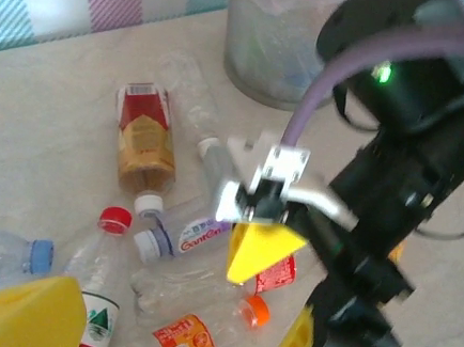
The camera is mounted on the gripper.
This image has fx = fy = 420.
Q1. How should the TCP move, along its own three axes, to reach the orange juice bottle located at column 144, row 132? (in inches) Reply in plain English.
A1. The gripper should go 6.7 inches to the left, 5.5 inches down and 15.0 inches forward.

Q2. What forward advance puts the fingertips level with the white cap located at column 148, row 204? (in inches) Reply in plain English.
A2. 12.3 inches ahead.

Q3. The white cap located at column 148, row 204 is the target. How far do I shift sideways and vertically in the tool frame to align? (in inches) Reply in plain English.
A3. The alignment correction needed for the white cap located at column 148, row 204 in the gripper frame is 6.1 inches to the left and 7.6 inches down.

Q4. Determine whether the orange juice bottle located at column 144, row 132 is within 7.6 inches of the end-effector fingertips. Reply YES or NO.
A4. NO

